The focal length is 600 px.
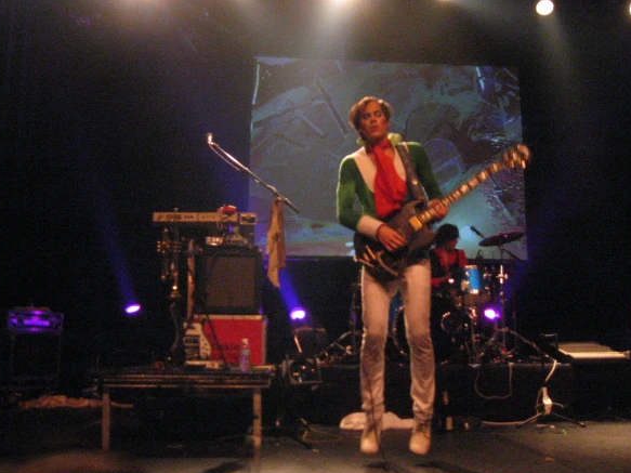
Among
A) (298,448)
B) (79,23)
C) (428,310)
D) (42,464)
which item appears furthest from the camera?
(79,23)

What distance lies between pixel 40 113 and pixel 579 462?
829cm

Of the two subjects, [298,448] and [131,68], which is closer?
[298,448]

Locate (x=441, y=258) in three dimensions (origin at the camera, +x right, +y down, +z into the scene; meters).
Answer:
(1.50, 0.26, 7.13)

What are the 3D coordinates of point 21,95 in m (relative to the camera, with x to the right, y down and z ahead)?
(-4.15, -1.98, 8.63)

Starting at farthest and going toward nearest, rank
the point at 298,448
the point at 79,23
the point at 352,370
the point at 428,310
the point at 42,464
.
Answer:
the point at 79,23 → the point at 352,370 → the point at 298,448 → the point at 428,310 → the point at 42,464

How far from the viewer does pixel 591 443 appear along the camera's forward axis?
4.65 metres

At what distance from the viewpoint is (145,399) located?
6.48m

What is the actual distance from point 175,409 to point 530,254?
6057mm

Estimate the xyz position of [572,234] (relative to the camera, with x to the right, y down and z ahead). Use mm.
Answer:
(4158, -34, 9642)

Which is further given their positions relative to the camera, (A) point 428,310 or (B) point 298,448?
(B) point 298,448

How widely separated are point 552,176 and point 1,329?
8370mm

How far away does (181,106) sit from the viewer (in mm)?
9523

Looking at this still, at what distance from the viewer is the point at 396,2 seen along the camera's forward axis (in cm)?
963

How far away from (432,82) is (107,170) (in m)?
5.18

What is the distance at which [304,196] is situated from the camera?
9034 millimetres

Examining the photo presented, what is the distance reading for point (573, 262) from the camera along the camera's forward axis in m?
9.60

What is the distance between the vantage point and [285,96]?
9.36 m

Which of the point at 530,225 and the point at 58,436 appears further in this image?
the point at 530,225

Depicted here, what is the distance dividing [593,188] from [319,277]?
4734 millimetres

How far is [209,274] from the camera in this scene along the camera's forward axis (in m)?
6.58

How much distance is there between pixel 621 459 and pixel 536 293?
230 inches

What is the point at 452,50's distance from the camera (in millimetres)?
9984
